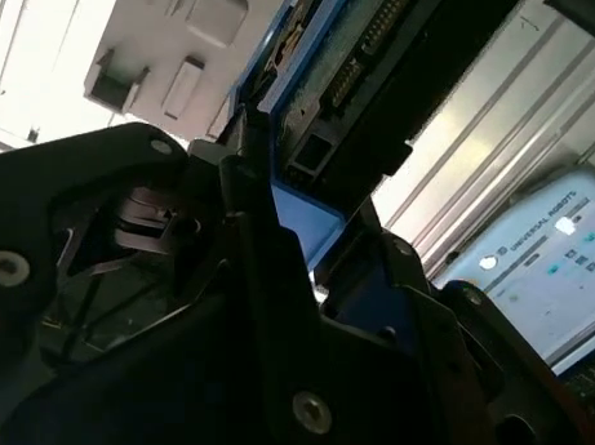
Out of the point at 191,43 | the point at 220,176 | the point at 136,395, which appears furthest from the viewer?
the point at 191,43

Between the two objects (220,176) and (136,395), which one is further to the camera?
(220,176)

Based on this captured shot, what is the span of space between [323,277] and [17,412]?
0.09 meters

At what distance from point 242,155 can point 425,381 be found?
2.49 inches

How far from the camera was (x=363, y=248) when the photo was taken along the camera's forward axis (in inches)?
5.19

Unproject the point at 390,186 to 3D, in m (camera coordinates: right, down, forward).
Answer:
(0.093, -0.037, 0.524)

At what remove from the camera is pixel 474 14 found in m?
0.10

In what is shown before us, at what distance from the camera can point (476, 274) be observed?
54.3 centimetres

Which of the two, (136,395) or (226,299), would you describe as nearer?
(136,395)

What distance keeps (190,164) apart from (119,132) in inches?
0.66

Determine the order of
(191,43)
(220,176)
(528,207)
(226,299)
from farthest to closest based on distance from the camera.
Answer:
(528,207) > (191,43) > (220,176) > (226,299)

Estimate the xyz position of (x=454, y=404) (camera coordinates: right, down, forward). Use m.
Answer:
(0.024, 0.027, 0.080)

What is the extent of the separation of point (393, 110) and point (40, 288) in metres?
0.08

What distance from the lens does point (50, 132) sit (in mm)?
474

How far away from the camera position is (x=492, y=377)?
107 mm

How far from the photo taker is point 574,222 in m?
0.52

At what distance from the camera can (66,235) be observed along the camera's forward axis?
3.50 inches

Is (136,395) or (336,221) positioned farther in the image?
(336,221)

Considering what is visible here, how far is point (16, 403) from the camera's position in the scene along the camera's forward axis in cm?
6.1

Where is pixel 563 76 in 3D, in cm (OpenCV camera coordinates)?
(24.0, -13.2, 46.8)

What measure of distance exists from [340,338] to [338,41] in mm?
75

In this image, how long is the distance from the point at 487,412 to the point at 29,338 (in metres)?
0.07

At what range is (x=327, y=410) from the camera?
6.6cm
